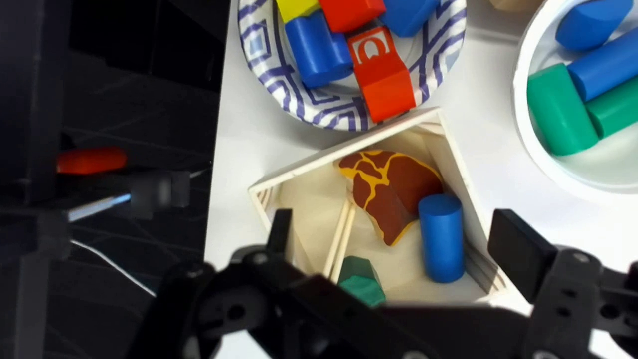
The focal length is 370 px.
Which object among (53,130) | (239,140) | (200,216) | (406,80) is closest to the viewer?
(53,130)

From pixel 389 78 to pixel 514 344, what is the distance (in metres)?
0.176

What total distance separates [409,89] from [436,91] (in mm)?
65

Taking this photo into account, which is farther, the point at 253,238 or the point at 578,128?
the point at 253,238

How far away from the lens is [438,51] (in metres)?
0.251

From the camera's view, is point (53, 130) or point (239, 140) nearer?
point (53, 130)

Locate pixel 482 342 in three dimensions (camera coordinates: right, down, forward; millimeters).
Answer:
(37, 37, 84)

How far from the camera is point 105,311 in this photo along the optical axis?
103.7cm

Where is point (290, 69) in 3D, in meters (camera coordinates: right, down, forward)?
(-0.022, -0.079, 0.259)

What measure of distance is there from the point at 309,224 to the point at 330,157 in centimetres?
8.5

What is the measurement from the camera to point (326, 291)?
0.092 metres

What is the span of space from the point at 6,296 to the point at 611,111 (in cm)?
34.9

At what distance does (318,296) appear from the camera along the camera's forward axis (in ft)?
0.295

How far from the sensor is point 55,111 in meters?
0.137

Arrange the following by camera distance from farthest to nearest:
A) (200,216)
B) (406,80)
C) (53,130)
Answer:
(200,216) > (406,80) > (53,130)

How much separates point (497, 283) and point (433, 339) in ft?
0.624

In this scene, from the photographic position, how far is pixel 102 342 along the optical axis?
1.055m

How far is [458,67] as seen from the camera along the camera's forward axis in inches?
11.10

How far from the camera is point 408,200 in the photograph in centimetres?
27.9

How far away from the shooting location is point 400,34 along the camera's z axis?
259 mm

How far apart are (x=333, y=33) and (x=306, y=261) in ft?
0.568

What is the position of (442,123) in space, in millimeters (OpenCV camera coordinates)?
(74, -35, 226)

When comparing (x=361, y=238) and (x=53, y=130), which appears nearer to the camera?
(x=53, y=130)
